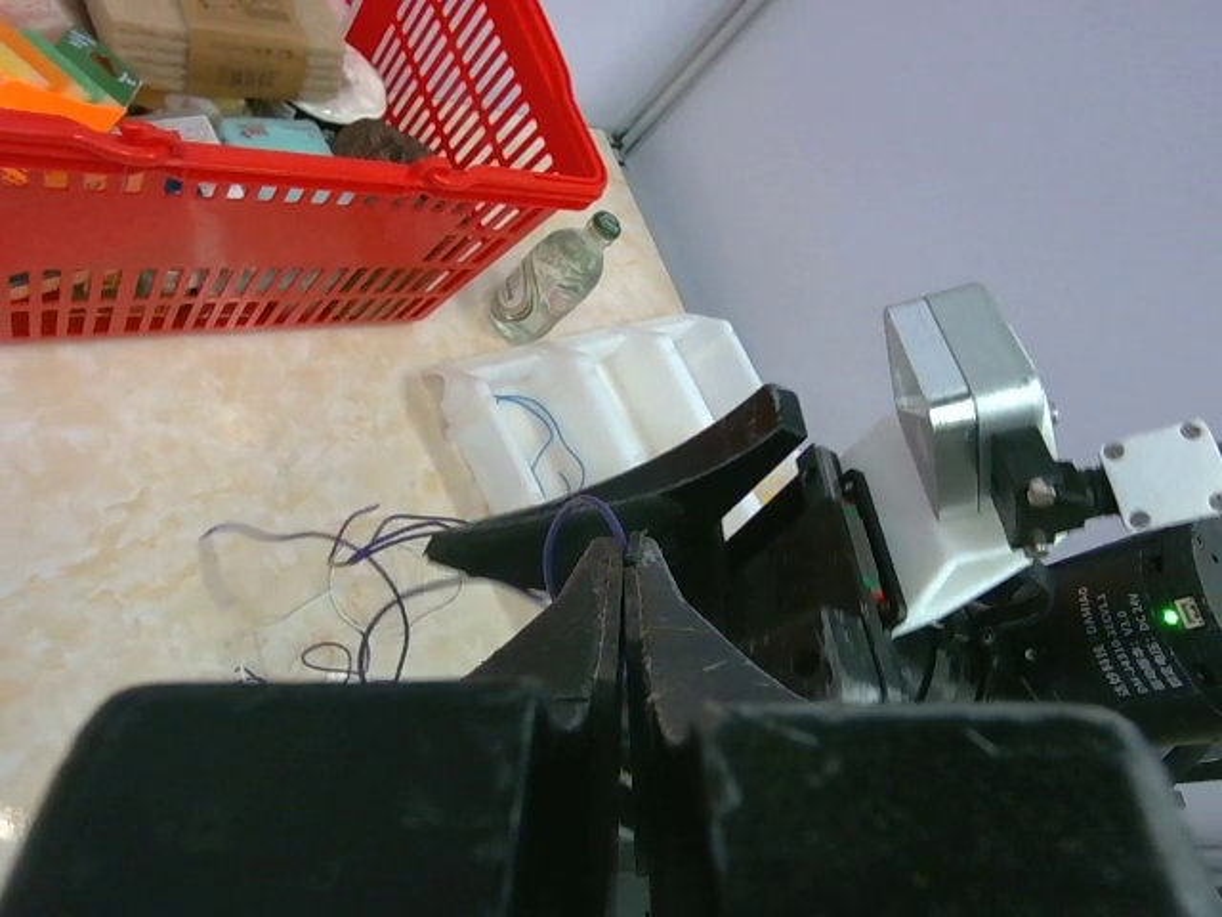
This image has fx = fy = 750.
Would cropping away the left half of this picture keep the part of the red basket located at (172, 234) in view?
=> No.
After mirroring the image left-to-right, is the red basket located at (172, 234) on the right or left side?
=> Right.
